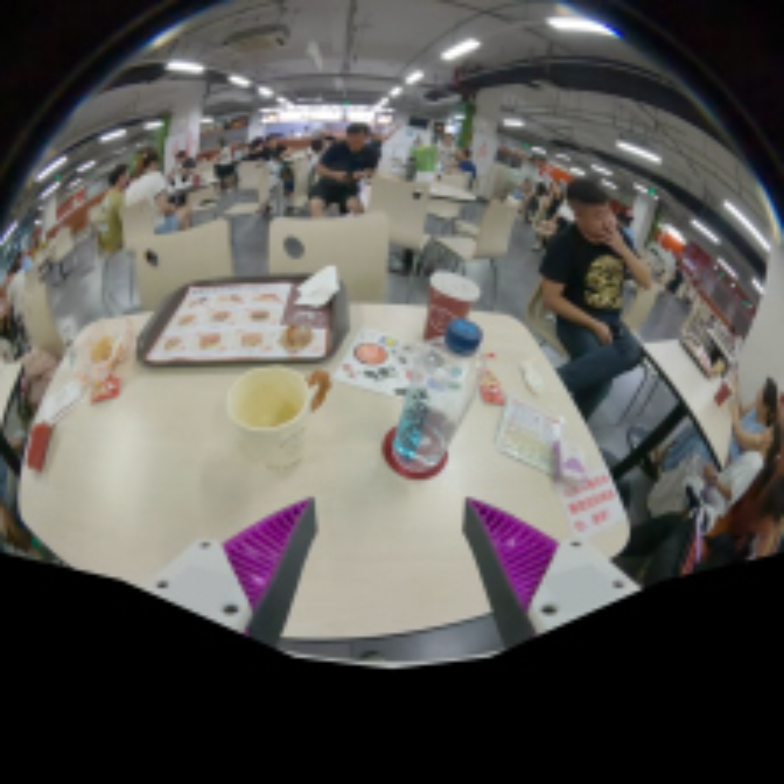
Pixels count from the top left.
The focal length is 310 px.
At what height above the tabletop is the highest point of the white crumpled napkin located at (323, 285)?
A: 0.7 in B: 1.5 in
B: 1.5 in
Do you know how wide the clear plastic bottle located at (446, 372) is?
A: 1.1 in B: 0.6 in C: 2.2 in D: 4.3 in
C: 2.2 in
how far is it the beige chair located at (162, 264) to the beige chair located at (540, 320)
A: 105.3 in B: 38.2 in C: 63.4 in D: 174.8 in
C: 63.4 in
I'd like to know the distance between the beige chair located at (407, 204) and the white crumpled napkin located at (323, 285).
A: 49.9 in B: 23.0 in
A: 49.9 in
